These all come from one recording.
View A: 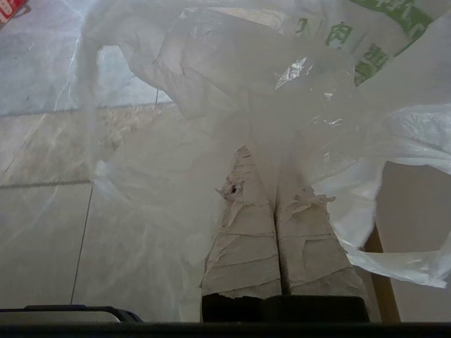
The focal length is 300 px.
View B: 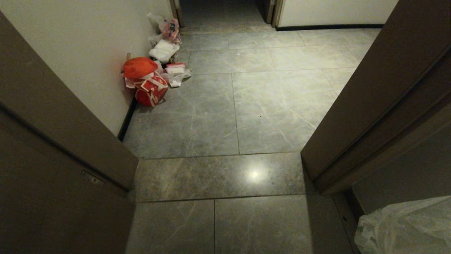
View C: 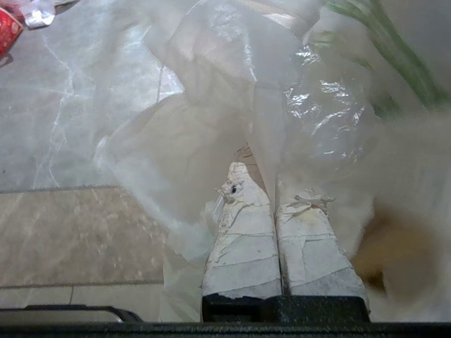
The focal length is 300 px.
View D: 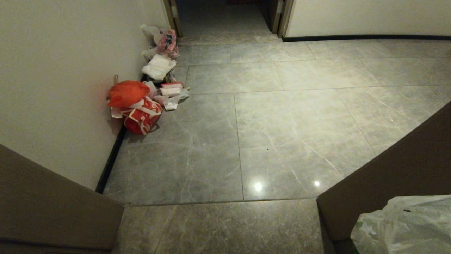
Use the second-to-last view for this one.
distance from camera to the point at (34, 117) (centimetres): 96.0
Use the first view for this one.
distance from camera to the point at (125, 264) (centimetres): 72.2
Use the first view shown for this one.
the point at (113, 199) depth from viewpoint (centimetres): 79.8
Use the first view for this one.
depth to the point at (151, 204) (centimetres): 76.4
